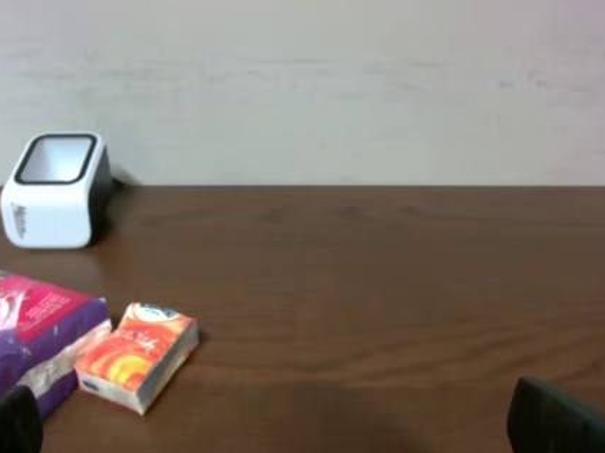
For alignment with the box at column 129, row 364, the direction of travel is left.
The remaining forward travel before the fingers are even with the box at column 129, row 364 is 16.6 centimetres.
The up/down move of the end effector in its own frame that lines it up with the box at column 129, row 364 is 11.3 centimetres down.
